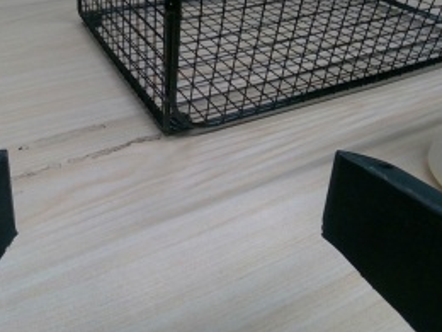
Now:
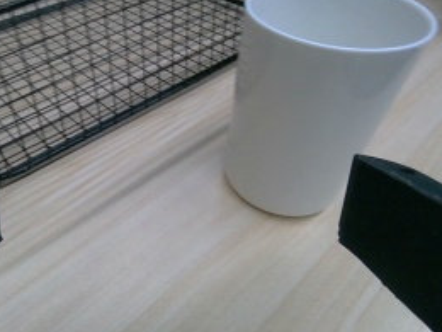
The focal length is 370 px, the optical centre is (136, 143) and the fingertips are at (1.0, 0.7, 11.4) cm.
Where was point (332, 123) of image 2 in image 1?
out of view
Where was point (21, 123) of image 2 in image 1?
[208, 84]
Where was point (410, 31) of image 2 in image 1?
out of view
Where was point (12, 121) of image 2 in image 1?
[199, 82]
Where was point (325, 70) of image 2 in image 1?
out of view
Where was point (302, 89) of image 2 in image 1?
out of view
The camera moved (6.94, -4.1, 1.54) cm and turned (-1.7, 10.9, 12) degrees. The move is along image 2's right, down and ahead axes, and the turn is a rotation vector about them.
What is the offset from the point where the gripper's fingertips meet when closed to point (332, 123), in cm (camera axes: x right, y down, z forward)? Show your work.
Match in image 1: out of view, so can't triangulate
Depth by eye: about 14.8 cm
Right of the camera = (x - centre x) * depth / focal length = (332 - 136) * 14.8 / 370 = 7.8 cm
Down from the camera = (y - centre y) * depth / focal length = (123 - 143) * 14.8 / 370 = -0.8 cm
Offset = (right, down, depth) - fingertips = (7.8, -0.8, 14.8) - (1.0, 0.7, 11.4) = (6.8, -1.5, 3.4) cm
Would closing now pinch that exact spot? no
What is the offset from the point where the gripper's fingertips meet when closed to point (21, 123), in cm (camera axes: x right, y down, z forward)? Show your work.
Match in image 1: (208, 84)
Lens distortion: small
With the camera's turn undone = (208, 84) rotated by (1.7, -10.9, -12) degrees = (123, 67)
Shift in x = 123 - 21 = 102 px
Pixels from centre = 123 - 136 = -13 px
Depth = (focal length * move right - pixels from centre * move ahead) / shift = (370 * 6.94 - (-13) * 1.54) / 102 = (2567.8 - (-20.02)) / 102 = 2587.82 / 102 = 25.4 cm
Right of the camera = (x - centre x) * depth / focal length = (21 - 136) * 25.4 / 370 = -7.9 cm
Down from the camera = (y - centre y) * depth / focal length = (123 - 143) * 25.4 / 370 = -1.4 cm
Offset = (right, down, depth) - fingertips = (-7.9, -1.4, 25.4) - (1.0, 0.7, 11.4) = (-8.9, -2.1, 14.0) cm
Would closing now pinch that exact spot? no
